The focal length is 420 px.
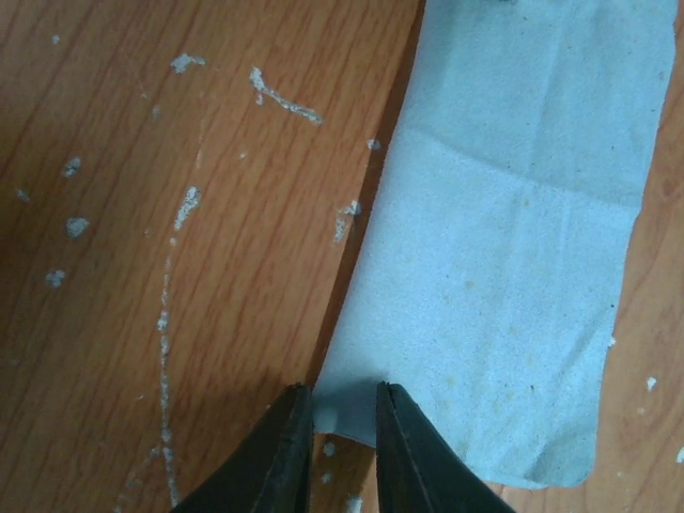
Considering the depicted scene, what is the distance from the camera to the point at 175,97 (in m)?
0.098

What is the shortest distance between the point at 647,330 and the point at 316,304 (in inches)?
3.44

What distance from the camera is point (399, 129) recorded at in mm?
103

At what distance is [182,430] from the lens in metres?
0.094

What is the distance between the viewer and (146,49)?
0.319 feet

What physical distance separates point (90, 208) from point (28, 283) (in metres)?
0.021

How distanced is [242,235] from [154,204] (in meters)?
0.021

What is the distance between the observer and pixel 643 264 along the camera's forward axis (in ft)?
0.360

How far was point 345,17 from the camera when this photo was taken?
103 mm

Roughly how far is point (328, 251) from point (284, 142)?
2.8 cm

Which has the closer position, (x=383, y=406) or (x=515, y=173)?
(x=383, y=406)

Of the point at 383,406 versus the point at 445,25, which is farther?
the point at 445,25

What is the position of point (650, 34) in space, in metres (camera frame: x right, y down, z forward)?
(0.084, -0.060, 0.112)

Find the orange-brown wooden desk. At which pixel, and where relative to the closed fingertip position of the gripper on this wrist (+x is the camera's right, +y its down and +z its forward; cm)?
(160, 267), offset (-4.2, -3.3, 0.0)

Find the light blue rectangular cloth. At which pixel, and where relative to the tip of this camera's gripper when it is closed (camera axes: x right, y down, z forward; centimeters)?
(502, 257), offset (4.0, -3.5, 0.9)

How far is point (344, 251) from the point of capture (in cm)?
10.1

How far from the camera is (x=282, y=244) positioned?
0.099 m

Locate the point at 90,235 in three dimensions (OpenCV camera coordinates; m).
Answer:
(-0.056, -0.005, 0.094)
